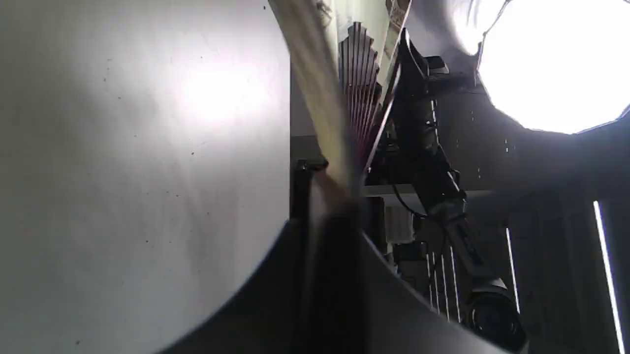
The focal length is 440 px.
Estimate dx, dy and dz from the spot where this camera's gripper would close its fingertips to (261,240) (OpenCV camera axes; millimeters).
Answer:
(-70, 94, 494)

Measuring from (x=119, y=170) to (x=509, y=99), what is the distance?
9.225ft

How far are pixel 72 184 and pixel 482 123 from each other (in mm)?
5093

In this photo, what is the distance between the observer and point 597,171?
155.79 inches

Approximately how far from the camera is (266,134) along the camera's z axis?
675 mm

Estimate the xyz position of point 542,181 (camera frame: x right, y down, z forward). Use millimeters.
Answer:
(2502, 323, 4816)

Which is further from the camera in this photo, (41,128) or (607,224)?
(607,224)

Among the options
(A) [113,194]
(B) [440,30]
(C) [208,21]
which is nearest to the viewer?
(A) [113,194]

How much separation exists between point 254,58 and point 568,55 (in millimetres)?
2589

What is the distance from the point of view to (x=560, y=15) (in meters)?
2.66

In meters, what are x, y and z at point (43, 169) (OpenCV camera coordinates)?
(-0.139, 0.010, 0.234)

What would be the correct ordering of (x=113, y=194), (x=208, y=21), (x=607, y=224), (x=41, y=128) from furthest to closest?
(x=607, y=224) → (x=208, y=21) → (x=113, y=194) → (x=41, y=128)

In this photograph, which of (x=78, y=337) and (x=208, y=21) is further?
(x=208, y=21)

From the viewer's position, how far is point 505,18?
9.016ft

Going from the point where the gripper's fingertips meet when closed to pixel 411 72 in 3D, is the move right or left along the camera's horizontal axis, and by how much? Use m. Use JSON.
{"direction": "right", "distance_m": 0.129}

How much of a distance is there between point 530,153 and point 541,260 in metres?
1.18

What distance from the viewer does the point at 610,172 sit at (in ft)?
12.52

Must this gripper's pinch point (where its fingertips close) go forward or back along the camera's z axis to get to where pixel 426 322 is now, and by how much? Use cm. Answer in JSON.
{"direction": "back", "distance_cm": 5.1}

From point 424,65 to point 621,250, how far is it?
4.23 metres

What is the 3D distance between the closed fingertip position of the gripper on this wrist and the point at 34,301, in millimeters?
179

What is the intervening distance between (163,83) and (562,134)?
2848 mm

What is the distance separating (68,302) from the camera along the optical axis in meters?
0.25

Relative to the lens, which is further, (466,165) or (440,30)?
(466,165)

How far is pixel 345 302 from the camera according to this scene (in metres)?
0.08

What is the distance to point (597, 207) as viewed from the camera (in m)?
4.00

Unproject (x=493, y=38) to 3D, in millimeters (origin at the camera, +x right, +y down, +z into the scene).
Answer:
(1142, -703, 2773)

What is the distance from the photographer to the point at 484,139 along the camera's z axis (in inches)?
193.99
